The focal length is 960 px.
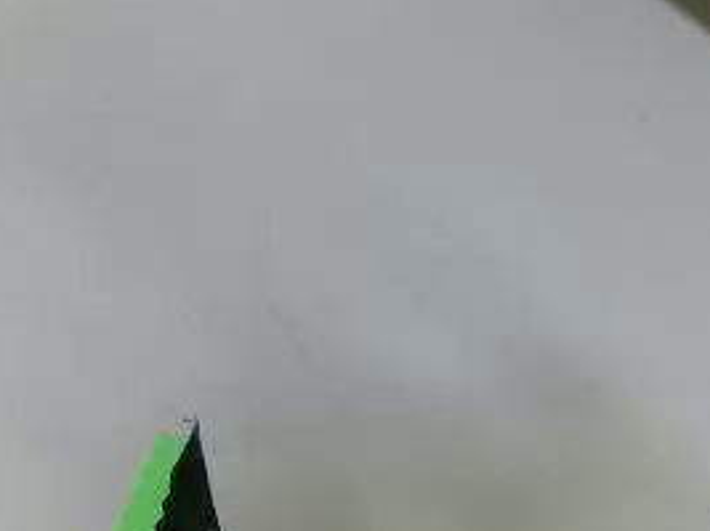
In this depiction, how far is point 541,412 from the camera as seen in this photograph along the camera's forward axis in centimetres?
25.2

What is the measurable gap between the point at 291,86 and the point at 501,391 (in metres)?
0.099

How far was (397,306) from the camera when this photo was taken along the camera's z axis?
25.3cm

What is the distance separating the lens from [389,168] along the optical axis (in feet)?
0.839

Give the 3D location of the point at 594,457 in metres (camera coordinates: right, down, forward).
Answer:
(0.064, 0.053, 0.252)

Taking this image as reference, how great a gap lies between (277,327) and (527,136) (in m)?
0.085

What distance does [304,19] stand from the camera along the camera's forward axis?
25.8 cm

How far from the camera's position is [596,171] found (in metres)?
0.257

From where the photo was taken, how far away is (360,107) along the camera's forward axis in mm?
257

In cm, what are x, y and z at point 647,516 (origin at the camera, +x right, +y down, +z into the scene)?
(7.9, 7.0, 25.1)

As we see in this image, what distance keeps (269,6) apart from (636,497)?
169mm

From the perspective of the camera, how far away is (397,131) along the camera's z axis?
0.842 feet

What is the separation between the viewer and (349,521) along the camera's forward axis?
9.80 inches

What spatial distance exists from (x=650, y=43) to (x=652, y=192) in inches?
1.70

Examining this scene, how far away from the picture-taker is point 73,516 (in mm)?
247

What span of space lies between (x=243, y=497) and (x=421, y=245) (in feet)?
0.269

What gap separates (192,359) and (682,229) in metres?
0.138

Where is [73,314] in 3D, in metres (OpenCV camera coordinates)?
(-0.076, 0.014, 0.251)
